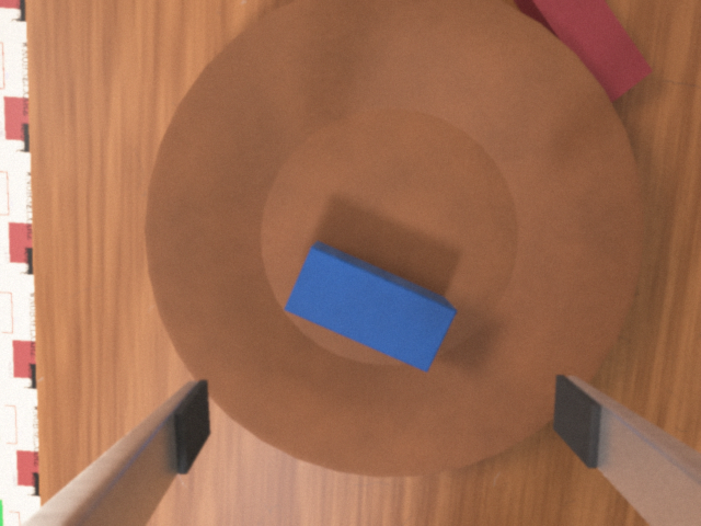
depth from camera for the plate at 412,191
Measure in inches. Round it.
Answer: 8 in
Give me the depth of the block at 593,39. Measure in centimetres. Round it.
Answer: 19 cm
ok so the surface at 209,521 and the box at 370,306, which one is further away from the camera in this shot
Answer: the surface at 209,521
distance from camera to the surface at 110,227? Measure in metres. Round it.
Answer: 0.22 m
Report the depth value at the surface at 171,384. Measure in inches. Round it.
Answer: 9 in
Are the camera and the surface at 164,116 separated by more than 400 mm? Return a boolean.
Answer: false
